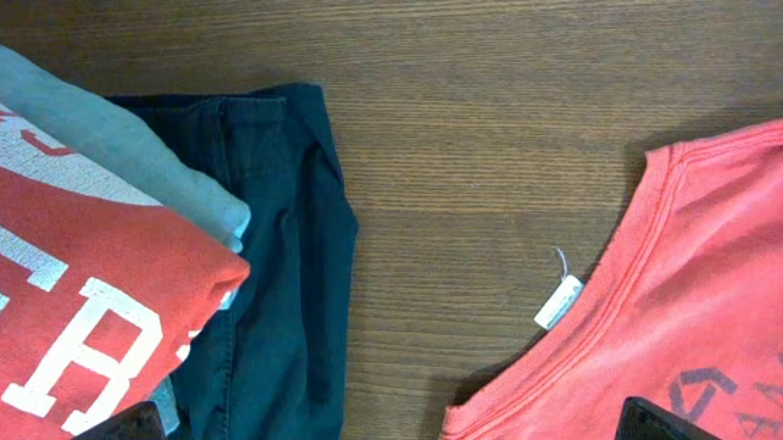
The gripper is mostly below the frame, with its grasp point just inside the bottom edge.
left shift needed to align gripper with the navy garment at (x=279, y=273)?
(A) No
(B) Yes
(B) Yes
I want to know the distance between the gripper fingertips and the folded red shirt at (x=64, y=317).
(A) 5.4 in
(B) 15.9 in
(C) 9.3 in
(A) 5.4 in
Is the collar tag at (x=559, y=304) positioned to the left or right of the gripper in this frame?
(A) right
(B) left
(A) right
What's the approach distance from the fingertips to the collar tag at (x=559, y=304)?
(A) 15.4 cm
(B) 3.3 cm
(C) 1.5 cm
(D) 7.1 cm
(A) 15.4 cm
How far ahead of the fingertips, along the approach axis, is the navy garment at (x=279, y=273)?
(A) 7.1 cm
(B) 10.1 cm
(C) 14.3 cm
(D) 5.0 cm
(C) 14.3 cm
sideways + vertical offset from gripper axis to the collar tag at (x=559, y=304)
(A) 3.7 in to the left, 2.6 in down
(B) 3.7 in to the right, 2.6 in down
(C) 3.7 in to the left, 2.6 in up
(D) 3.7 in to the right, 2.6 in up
(B) 3.7 in to the right, 2.6 in down
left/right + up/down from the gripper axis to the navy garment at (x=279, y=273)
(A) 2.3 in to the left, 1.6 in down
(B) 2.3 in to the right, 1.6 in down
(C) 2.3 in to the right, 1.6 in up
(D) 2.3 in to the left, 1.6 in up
(A) 2.3 in to the left, 1.6 in down
